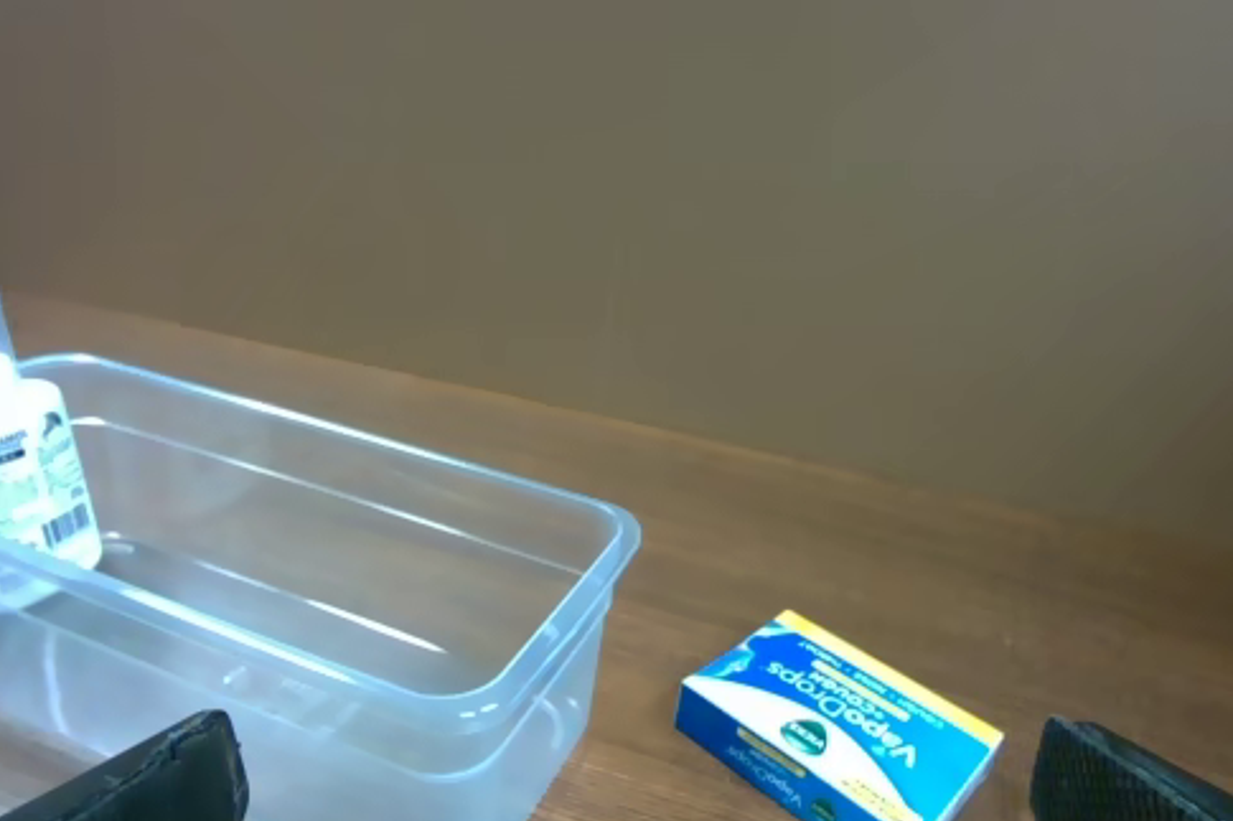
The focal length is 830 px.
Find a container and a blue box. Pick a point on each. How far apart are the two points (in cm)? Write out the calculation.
Container: pixel (349, 588), depth: about 39.6 cm
Blue box: pixel (830, 728), depth: about 33.5 cm
Difference across the image: about 22.3 cm
Depth difference = 39.6 - 33.5 = 6.1 cm
Total distance = sqrt(difference across the image^2 + depth difference^2) = sqrt(22.3^2 + 6.1^2) = 23.1 cm
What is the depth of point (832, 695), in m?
0.353
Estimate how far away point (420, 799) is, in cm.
24.7
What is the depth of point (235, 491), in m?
0.392
